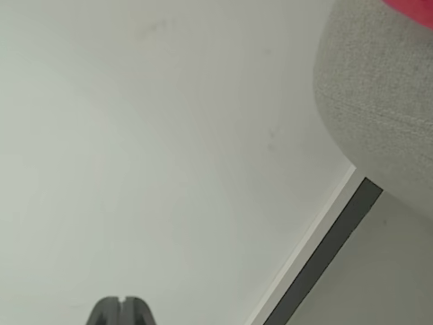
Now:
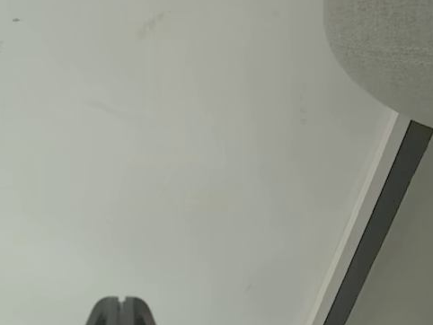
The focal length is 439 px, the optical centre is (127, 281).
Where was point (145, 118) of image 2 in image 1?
[126, 115]
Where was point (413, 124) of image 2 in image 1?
[366, 181]
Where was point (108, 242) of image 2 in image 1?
[62, 227]
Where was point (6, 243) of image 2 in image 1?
out of view
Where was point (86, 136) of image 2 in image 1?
[65, 117]
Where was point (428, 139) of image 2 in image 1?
[376, 198]
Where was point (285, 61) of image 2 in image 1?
[267, 97]
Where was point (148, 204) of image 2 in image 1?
[110, 199]
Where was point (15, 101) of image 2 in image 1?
[2, 62]
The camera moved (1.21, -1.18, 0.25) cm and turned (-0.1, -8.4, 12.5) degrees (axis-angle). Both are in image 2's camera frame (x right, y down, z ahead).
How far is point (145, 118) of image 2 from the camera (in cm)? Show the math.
In image 1: (126, 115)
Lens distortion: small
Without the rotation = (126, 115) rotated by (0.1, 8.4, -12.5) degrees = (154, 111)
Shift in x = 154 - 145 = 9 px, too small to triangulate
Depth ≈ 59.1 cm
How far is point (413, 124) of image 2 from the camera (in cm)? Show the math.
In image 1: (366, 181)
Lens distortion: too large to triangulate
Depth ≈ 59.9 cm
